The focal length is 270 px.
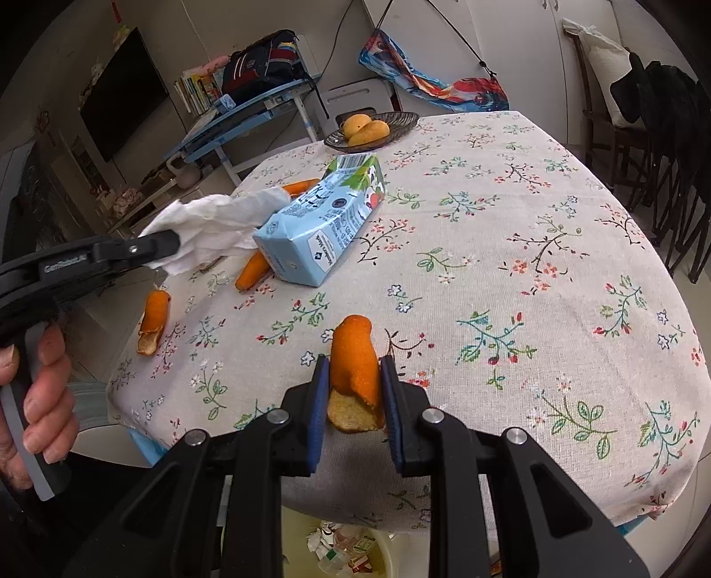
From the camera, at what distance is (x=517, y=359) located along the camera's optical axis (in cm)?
10.7

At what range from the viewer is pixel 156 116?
1242 millimetres

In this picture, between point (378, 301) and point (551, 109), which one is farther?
point (551, 109)

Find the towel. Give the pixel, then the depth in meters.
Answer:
(213, 227), 0.171 meters

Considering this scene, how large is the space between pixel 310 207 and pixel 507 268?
135 mm

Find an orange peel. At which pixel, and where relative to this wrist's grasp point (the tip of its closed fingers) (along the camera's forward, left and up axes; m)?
(353, 365), offset (-0.019, 0.002, 0.009)

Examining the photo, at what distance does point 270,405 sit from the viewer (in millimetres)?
134

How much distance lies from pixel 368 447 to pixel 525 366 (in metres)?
0.08

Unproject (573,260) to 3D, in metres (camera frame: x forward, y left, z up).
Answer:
(0.126, -0.132, 0.023)

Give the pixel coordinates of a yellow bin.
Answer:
(351, 549)

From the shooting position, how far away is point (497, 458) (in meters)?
0.06

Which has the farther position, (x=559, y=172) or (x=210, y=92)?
(x=210, y=92)

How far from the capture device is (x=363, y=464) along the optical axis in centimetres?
10.0

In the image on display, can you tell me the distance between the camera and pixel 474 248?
0.16 m

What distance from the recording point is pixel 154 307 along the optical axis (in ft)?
0.71

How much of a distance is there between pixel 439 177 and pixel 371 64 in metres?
0.99

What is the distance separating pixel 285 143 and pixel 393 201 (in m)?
1.45

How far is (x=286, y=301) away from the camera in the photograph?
18.8 centimetres

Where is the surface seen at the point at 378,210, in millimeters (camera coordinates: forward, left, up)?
(228, -20, 76)

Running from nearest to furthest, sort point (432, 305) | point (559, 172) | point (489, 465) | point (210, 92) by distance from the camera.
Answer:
point (489, 465) → point (432, 305) → point (559, 172) → point (210, 92)
